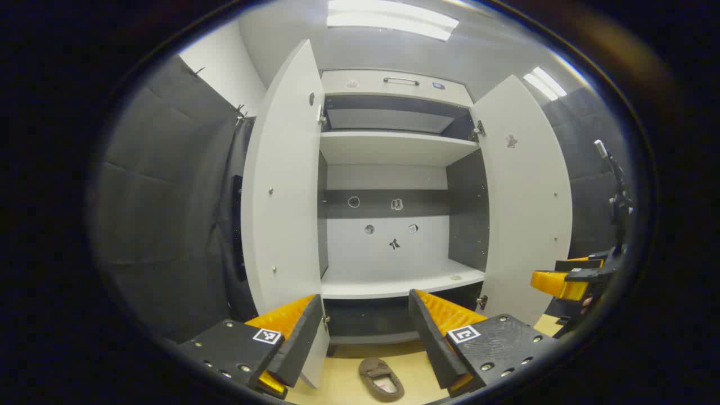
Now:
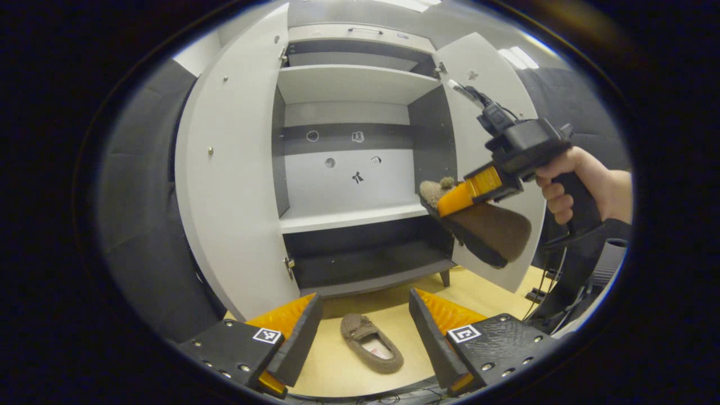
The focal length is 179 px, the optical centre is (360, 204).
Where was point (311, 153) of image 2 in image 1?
[352, 219]
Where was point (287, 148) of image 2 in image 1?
[329, 211]
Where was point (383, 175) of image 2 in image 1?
[420, 244]
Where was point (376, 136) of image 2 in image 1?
[414, 204]
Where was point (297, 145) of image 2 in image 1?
[339, 210]
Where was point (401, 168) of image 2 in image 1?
[437, 236]
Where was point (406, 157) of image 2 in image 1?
[442, 224]
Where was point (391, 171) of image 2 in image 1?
[427, 240]
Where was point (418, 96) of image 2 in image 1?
[456, 159]
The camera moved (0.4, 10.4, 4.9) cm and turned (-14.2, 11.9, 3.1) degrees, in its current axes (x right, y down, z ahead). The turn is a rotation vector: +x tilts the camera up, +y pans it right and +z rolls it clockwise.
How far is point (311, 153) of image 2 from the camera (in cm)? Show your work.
Same point in image 1: (352, 219)
Lens distortion: too large to triangulate
Estimated depth ≈ 57.8 cm
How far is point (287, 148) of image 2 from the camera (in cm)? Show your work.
Same point in image 1: (329, 211)
Lens distortion: too large to triangulate
Estimated depth ≈ 55.3 cm
